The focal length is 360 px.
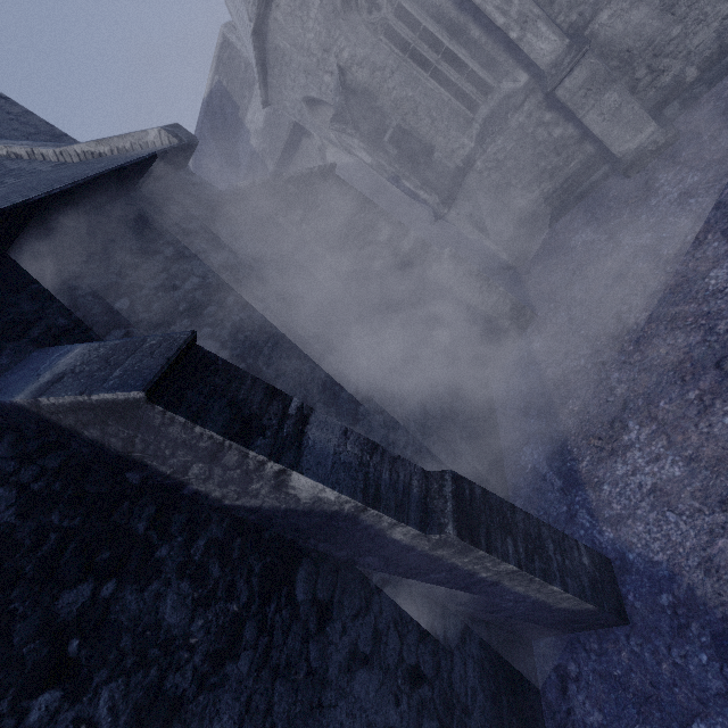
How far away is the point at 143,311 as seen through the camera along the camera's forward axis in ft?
13.4

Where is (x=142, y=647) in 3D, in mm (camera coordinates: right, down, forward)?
(-1514, 1942, 2490)

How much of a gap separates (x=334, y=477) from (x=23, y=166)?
7.13 m

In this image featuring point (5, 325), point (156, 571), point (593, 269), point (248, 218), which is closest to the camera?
point (156, 571)

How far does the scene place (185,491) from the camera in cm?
318

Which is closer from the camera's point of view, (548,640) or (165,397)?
(165,397)

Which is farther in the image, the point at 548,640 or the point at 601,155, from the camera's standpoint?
the point at 601,155

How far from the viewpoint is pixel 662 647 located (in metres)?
3.24

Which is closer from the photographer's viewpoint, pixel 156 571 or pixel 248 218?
pixel 156 571

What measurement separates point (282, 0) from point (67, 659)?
1042 centimetres

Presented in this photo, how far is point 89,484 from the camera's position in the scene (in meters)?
2.88

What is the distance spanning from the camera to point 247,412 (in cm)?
277

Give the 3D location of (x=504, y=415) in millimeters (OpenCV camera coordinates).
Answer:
(2566, 945, 6648)

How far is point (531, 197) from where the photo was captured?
8703 mm

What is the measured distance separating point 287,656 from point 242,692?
0.38 meters

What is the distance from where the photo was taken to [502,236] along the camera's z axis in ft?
28.8

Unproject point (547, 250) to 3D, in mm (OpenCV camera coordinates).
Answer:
(4140, -2551, 8203)

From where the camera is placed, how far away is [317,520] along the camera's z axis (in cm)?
312

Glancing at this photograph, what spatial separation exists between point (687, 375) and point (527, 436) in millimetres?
2266

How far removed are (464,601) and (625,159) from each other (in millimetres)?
7860

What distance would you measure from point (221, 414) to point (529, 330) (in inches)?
254

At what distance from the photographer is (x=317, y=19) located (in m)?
7.38

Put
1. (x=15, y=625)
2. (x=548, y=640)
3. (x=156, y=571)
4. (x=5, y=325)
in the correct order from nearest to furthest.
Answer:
(x=15, y=625), (x=156, y=571), (x=5, y=325), (x=548, y=640)
